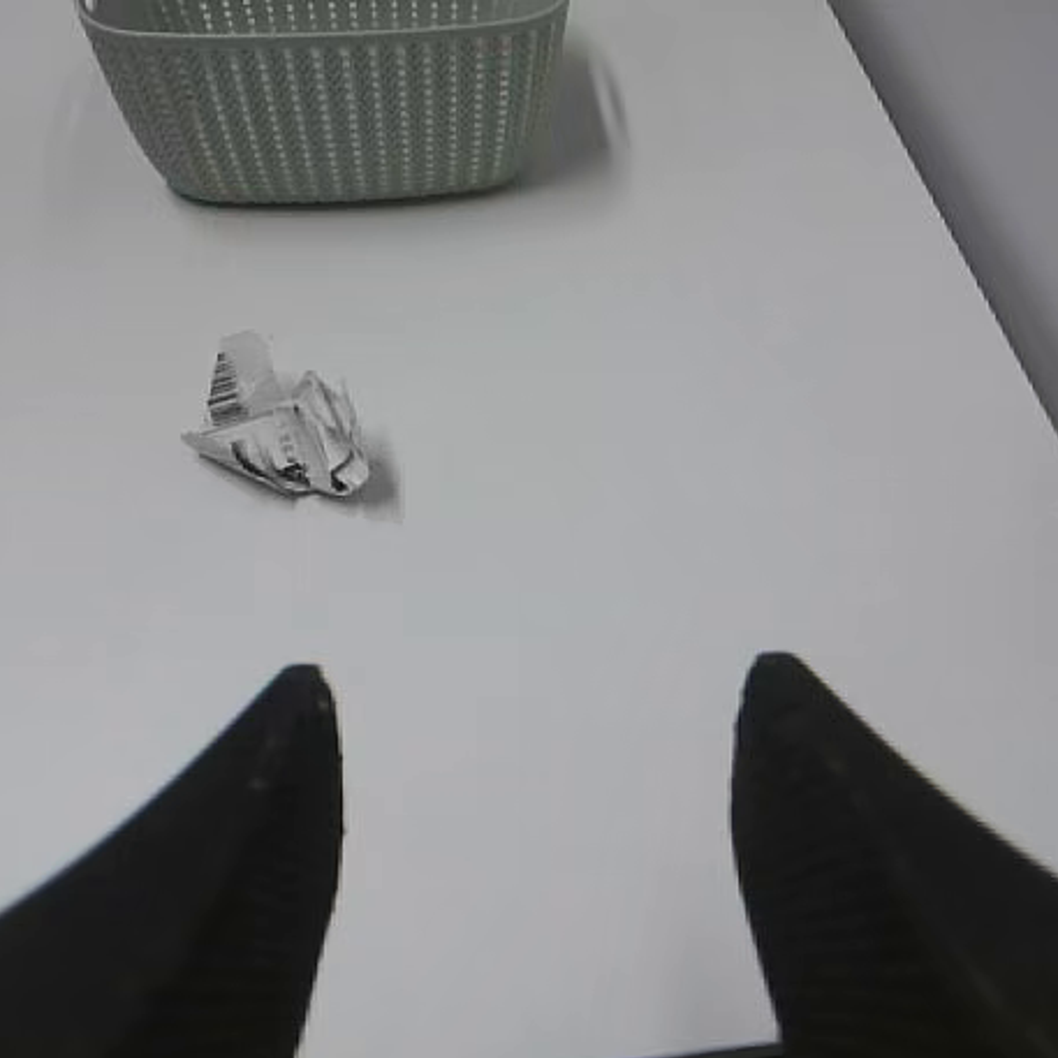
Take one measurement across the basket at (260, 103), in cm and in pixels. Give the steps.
Real size ≈ 18.2 cm
Opposite edges: (119, 101), (547, 101)
Size in pixels = 547 − 119 = 428 px
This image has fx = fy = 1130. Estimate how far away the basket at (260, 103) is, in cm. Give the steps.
Depth = focal length × real size / size in pixels = 1130 × 18.2 / 428 = 48.1 cm
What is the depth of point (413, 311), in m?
0.488
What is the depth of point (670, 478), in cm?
43.6
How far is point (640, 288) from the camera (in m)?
0.502
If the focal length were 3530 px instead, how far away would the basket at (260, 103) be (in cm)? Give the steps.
Depth = focal length × real size / size in pixels = 3530 × 18.2 / 428 = 150.1 cm
